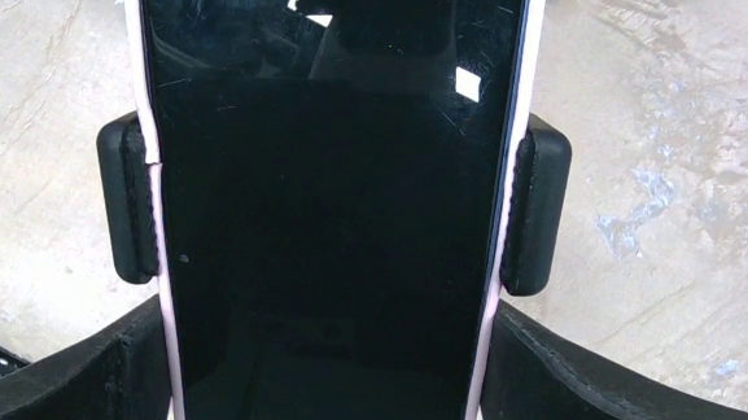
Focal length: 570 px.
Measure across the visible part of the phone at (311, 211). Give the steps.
Actual span ≈ 7.2 cm
Edges: (153, 211), (507, 211)
Span in the image = 507 - 153 = 354 px
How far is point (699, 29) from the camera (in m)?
0.347
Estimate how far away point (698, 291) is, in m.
0.356
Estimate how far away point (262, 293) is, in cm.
12.4
